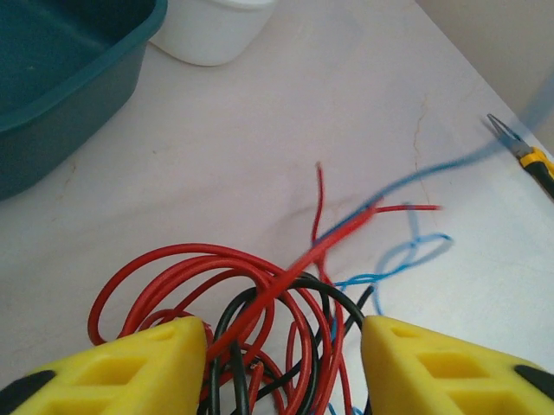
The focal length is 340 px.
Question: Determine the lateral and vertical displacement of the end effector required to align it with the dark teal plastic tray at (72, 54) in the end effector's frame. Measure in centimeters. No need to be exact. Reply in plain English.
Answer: 13 cm left and 7 cm up to line up with the dark teal plastic tray.

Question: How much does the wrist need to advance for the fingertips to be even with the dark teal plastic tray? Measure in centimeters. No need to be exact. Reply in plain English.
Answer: I'd say 16 cm.

